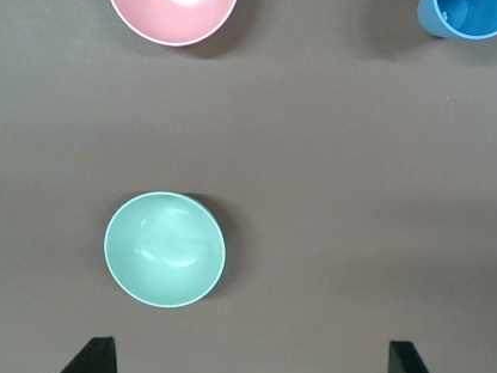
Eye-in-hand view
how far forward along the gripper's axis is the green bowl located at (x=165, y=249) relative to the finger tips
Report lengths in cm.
39.0 centimetres

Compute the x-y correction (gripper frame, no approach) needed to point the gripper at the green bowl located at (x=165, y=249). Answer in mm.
132 millimetres left; 66 millimetres down

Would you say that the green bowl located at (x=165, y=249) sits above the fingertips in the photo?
yes

